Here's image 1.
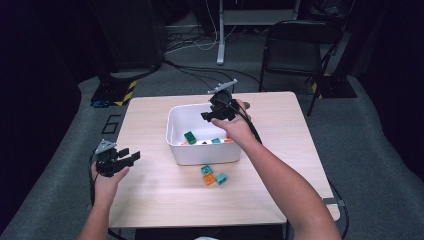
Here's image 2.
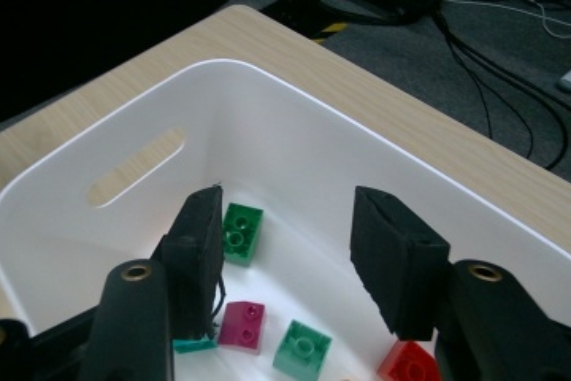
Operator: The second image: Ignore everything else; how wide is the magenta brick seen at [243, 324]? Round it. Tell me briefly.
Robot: Maybe 3 centimeters.
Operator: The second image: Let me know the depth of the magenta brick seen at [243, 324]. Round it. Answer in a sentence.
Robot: I'd say 25 centimeters.
